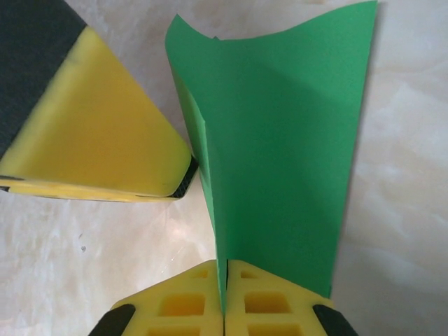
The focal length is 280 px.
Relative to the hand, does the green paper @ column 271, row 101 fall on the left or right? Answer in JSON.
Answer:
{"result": "right"}
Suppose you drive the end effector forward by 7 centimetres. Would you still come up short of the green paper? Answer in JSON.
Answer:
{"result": false}
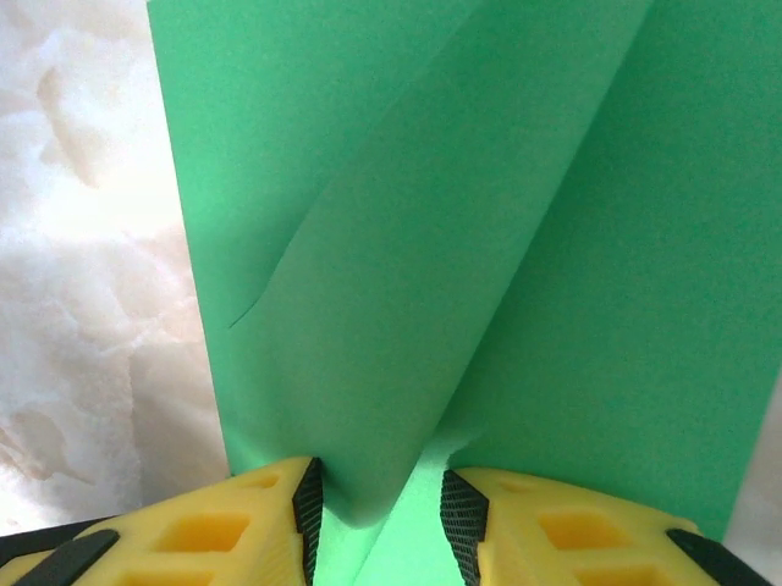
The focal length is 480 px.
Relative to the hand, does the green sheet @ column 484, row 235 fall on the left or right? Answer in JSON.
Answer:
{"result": "right"}
